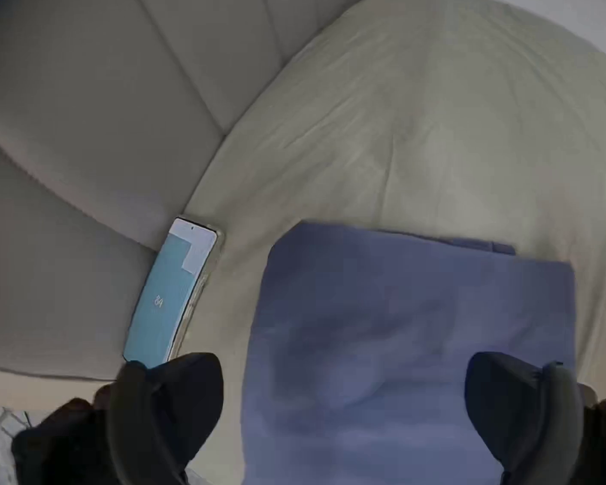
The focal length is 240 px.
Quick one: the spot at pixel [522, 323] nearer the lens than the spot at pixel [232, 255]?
yes
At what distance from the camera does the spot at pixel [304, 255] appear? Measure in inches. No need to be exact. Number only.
7
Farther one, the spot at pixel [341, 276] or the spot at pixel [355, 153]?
spot at pixel [355, 153]
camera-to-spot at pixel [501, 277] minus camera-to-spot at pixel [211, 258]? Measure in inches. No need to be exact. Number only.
-3
